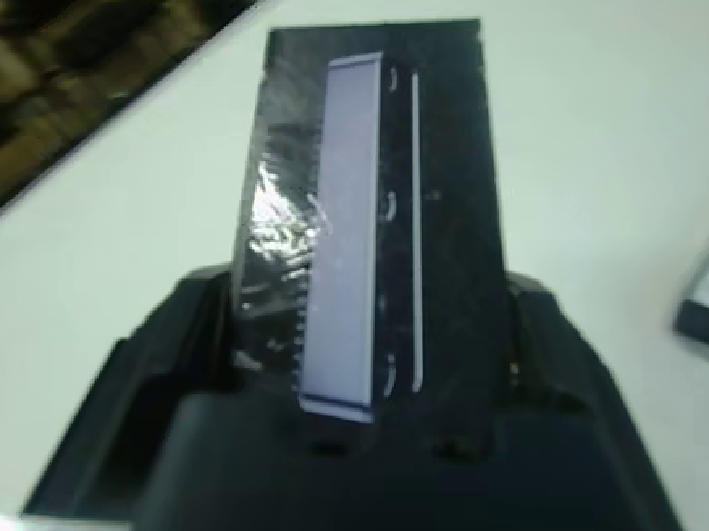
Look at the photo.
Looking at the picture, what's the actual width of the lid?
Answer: The breadth of the lid is about 2.1 inches.
